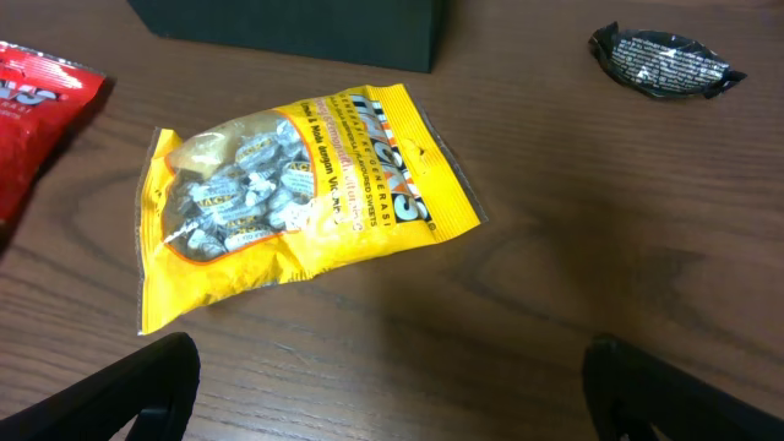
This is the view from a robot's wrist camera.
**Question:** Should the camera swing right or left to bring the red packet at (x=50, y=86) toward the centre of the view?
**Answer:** left

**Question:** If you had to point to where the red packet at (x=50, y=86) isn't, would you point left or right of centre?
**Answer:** right

